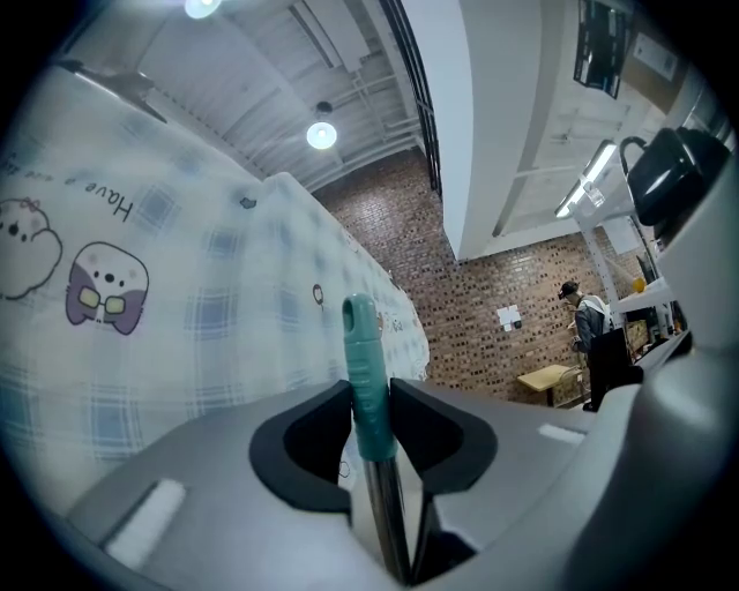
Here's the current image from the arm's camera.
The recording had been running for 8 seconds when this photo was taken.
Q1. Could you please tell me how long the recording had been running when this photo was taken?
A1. It had been running for 8 seconds.

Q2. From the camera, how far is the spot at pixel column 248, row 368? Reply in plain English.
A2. Depth: 0.11 m.

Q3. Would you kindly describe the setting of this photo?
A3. An indoor room with a brick wall

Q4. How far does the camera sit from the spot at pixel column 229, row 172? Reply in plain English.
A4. Its depth is about 0.16 m.

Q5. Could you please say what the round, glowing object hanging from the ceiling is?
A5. It is a ceiling lamp.

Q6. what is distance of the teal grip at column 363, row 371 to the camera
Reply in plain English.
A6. About 0.10 m from the camera.

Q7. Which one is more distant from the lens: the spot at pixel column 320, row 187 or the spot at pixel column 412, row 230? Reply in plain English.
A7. The more distant is the spot at pixel column 320, row 187.

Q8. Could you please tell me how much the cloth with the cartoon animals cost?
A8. I'm sorry, but the photo doesn't show what the cloth cost.

